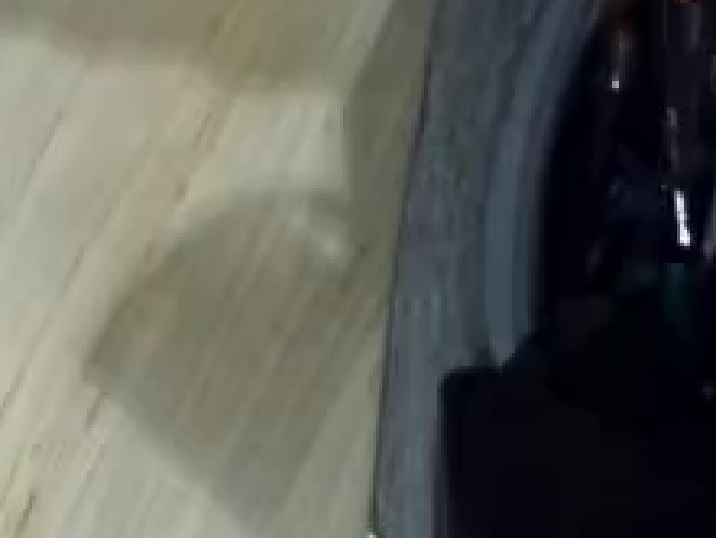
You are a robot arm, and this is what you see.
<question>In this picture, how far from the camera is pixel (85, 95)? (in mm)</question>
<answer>290</answer>
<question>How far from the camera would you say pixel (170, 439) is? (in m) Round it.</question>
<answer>0.30</answer>
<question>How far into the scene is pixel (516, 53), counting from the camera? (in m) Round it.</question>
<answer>0.21</answer>
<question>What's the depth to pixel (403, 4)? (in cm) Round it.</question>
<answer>29</answer>
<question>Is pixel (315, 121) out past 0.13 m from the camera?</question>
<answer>yes</answer>
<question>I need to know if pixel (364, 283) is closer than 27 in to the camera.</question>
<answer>yes</answer>
